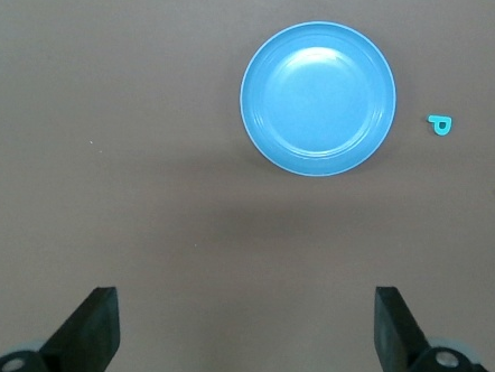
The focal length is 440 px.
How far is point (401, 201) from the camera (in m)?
0.596
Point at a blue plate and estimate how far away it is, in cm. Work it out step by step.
Pixel: (318, 94)
Opposite edges: (318, 21), (318, 175)
Size in the image = 175 - 21 = 154 px
Actual size ≈ 19.5 cm
Distance from the camera = focal length · actual size / size in the image = 440 · 19.5 / 154 = 55.7 cm
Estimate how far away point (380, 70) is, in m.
0.547
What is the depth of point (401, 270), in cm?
61.2
